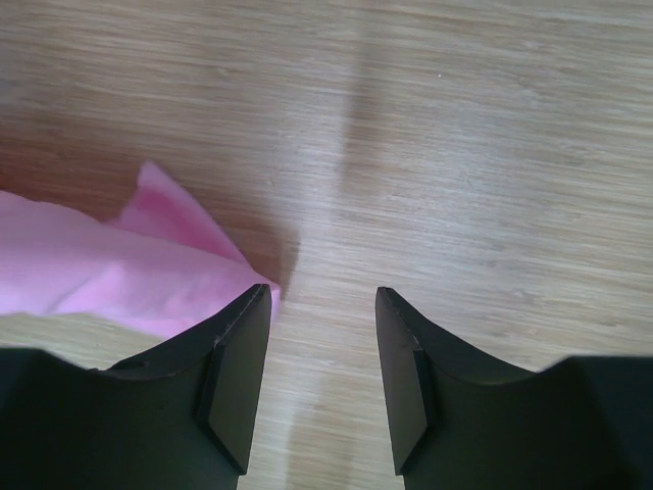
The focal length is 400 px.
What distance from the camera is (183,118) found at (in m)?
0.254

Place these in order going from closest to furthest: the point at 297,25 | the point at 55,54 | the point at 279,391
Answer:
the point at 297,25
the point at 55,54
the point at 279,391

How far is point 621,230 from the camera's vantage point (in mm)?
244

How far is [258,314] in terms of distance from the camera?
12.4 cm

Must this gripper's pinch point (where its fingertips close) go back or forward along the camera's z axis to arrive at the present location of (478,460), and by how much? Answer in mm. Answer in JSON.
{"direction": "back", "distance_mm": 92}

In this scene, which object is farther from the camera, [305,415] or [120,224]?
[305,415]

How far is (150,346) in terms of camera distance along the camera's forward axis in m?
0.325

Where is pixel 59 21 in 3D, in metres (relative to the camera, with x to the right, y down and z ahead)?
(-0.164, -0.136, 0.241)

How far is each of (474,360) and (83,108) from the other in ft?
0.934

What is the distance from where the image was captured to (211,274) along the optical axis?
0.852ft

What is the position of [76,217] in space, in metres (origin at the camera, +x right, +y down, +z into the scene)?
(-0.150, -0.016, 0.236)

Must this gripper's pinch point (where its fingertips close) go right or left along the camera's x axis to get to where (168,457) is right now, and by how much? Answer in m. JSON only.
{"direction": "left", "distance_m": 0.023}

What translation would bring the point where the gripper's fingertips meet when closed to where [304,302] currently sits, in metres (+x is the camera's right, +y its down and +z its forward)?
(-0.014, 0.024, 0.142)

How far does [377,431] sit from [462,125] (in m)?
0.246

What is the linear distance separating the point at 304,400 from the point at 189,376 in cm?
28.0

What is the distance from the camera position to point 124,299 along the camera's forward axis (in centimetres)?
23.6

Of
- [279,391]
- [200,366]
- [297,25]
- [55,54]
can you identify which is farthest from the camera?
[279,391]

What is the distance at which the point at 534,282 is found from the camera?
0.866ft

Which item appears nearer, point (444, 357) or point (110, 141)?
point (444, 357)

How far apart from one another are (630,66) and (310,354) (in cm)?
26.9

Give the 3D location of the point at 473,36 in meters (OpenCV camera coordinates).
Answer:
(0.080, -0.114, 0.217)

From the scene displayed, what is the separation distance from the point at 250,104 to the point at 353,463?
0.302 m

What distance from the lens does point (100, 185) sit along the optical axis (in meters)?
0.278

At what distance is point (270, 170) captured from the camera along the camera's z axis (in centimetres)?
25.9

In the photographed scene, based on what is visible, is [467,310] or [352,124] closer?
[352,124]

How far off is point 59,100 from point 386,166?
0.713 ft

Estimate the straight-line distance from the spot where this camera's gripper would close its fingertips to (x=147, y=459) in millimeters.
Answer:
96
